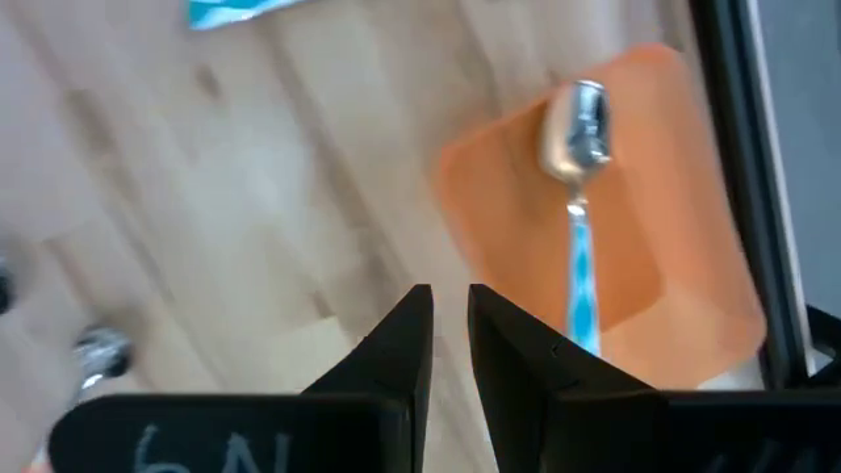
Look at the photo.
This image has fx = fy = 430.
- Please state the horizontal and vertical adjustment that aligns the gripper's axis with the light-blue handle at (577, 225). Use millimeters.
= right: 81; down: 27
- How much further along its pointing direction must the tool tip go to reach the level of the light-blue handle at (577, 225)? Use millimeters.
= 136
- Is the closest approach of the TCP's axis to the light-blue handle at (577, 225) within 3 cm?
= no
